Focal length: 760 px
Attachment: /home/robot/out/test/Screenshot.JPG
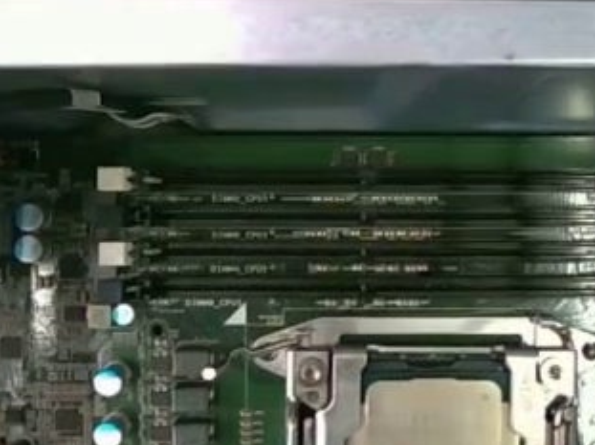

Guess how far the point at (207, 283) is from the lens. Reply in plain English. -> I'd say 22.0 cm.
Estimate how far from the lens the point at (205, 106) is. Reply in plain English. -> 19.8 cm from the camera.
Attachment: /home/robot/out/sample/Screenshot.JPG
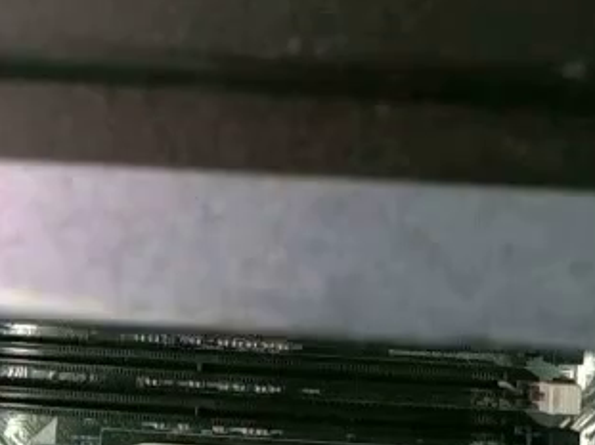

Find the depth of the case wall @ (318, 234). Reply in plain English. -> Somewhere near 3.1 cm.
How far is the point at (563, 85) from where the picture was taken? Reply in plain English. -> Estimated at 3.0 cm.
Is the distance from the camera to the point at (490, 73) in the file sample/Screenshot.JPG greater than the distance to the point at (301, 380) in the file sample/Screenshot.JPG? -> No
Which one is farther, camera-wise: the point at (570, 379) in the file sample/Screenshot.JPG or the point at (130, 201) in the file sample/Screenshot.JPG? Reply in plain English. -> That would be the point at (570, 379) in the file sample/Screenshot.JPG.
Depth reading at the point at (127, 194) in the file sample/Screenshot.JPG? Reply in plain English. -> The camera is 3.1 cm from the point at (127, 194) in the file sample/Screenshot.JPG.
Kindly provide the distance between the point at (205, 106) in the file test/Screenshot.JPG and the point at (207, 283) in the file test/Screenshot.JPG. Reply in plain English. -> They're about 5.3 cm apart.
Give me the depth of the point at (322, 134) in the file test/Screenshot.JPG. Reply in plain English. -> 21.5 cm from the camera.
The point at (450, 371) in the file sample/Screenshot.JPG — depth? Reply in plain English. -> Estimated at 17.7 cm.
